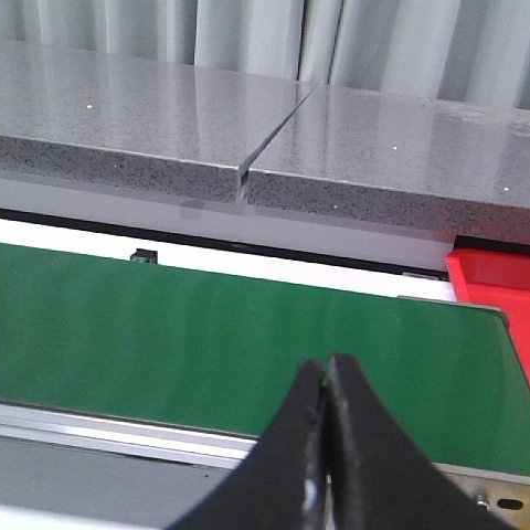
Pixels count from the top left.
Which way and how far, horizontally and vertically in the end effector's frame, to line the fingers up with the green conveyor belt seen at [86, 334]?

Left 13.8 centimetres, down 8.1 centimetres

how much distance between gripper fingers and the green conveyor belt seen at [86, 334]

Roughly 23.7 centimetres

